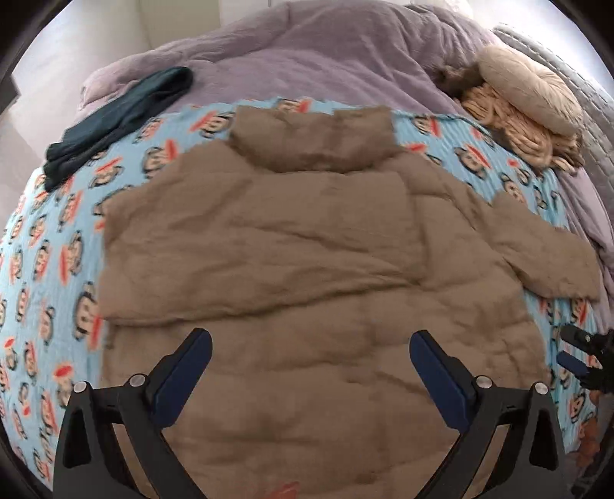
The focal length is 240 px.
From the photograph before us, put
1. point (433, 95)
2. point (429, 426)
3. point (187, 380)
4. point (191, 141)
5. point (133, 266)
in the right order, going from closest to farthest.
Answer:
point (187, 380), point (429, 426), point (133, 266), point (191, 141), point (433, 95)

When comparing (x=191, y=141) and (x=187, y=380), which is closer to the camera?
(x=187, y=380)

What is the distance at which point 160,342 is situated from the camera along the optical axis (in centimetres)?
18.3

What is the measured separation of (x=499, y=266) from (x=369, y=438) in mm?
253

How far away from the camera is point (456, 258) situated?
0.788ft

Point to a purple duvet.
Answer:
(326, 58)

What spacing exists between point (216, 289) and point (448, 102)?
0.620m

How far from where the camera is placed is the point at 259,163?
0.272 metres

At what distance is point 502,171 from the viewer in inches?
13.06

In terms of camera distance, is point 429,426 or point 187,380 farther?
point 429,426

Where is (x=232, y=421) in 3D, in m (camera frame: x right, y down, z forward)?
(-0.062, 0.130, 0.154)

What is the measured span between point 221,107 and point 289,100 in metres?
0.133

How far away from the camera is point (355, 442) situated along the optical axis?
14.9cm

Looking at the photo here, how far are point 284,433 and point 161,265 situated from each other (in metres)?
0.184

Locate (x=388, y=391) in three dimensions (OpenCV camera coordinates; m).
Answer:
(0.069, 0.112, 0.175)

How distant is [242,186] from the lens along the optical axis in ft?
0.771

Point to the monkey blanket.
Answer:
(57, 246)

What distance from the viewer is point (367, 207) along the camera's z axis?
0.799 ft

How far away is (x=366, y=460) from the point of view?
0.143 metres
